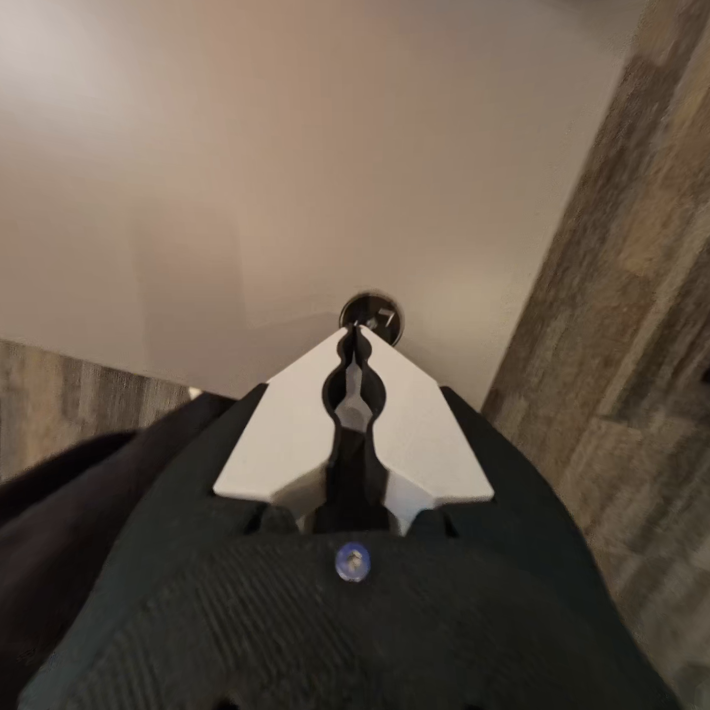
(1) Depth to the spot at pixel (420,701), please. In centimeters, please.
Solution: roughly 3.7 cm
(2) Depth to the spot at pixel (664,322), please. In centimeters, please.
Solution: roughly 99.1 cm
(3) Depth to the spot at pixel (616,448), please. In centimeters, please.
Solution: roughly 110.1 cm
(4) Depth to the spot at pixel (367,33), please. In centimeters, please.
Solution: roughly 13.2 cm
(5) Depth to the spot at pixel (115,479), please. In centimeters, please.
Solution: roughly 20.6 cm
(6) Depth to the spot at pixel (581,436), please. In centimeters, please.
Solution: roughly 108.8 cm
